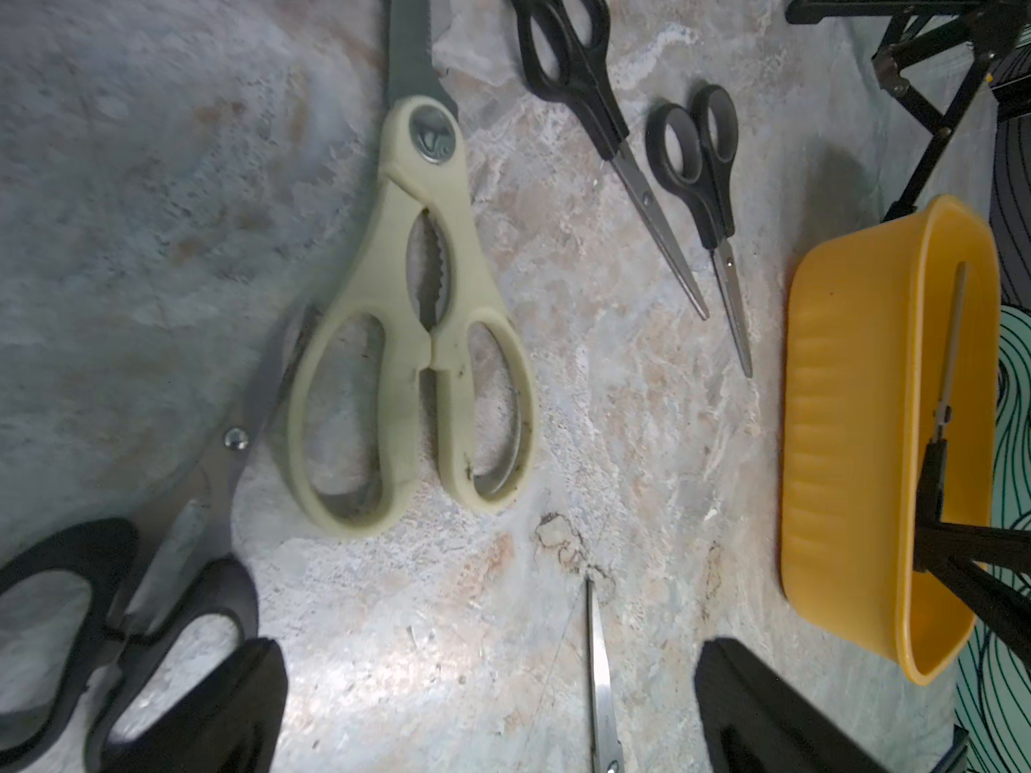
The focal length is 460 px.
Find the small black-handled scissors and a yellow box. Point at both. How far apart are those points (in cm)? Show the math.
Small black-handled scissors: pixel (704, 128), depth ≈ 21.3 cm
Yellow box: pixel (872, 281), depth ≈ 23.3 cm
Gap across the image ≈ 11.3 cm
Depth gap = 23.3 - 21.3 = 2.0 cm
Straight-line distance = √(gap across the image² + depth gap²) = √(11.3² + 2.0²) = 11.5 cm
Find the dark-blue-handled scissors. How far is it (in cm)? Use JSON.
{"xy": [582, 88], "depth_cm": 17.3}
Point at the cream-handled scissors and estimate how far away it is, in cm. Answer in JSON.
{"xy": [424, 156], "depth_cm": 13.5}
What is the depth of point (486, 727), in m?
0.168
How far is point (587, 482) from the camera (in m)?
0.192
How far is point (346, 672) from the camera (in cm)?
13.9
